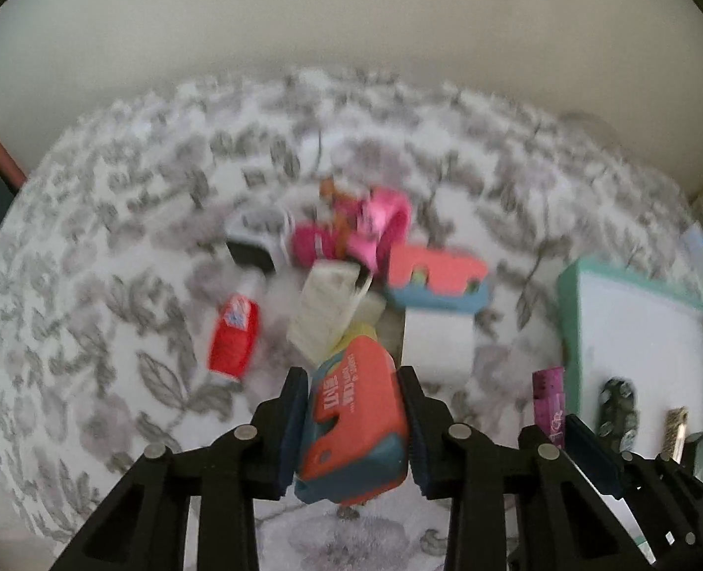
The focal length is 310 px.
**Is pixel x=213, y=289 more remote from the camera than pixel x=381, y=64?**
Nope

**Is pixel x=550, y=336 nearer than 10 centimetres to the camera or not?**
Nope

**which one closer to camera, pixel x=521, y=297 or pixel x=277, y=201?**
Pixel x=521, y=297

